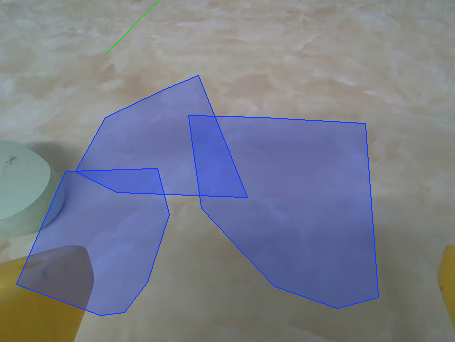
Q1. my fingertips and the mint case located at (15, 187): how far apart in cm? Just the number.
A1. 14.9

